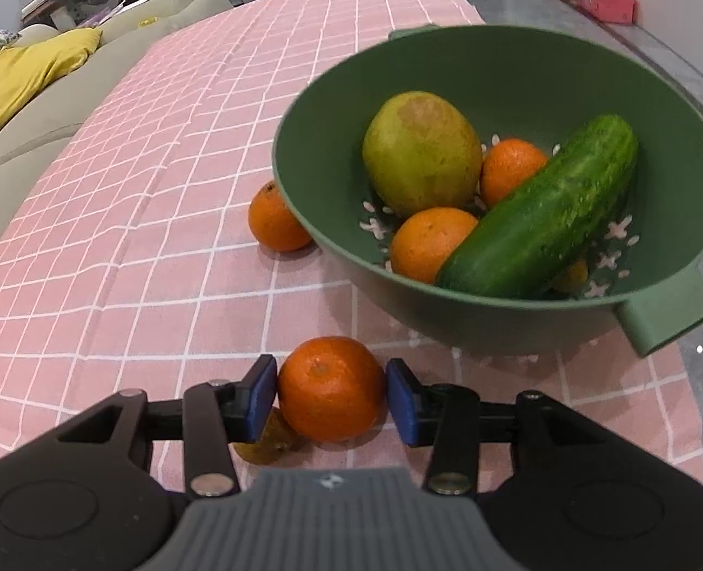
Between the tangerine at <330, 388> and the surface at <72, 60>, the one that comes first in depth is the tangerine at <330, 388>.
Depth comparison of the surface at <479, 363> and the surface at <136, 11>: the farther is the surface at <136, 11>.
In this image, the depth of the surface at <198, 2> is roughly 109 cm.
Of the surface at <199, 119> and the surface at <289, 169>, the one farther from the camera is the surface at <199, 119>.
The camera's distance to the surface at <615, 119> comes out to 16 cm.
